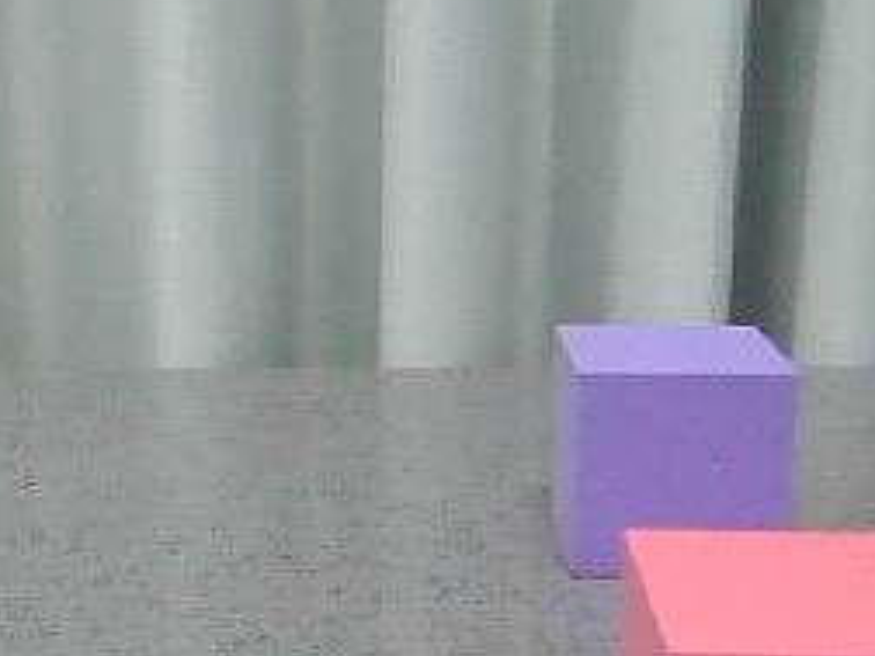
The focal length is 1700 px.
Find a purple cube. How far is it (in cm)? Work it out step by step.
Location: (671, 414)
Endpoints: (557, 451), (793, 451)
Size in the image = 793 - 557 = 236 px
Actual size: about 6.4 cm
Distance = focal length * actual size / size in the image = 1700 * 6.4 / 236 = 46.1 cm
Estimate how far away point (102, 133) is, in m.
0.715
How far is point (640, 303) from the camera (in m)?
0.724
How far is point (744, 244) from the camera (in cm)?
73.7
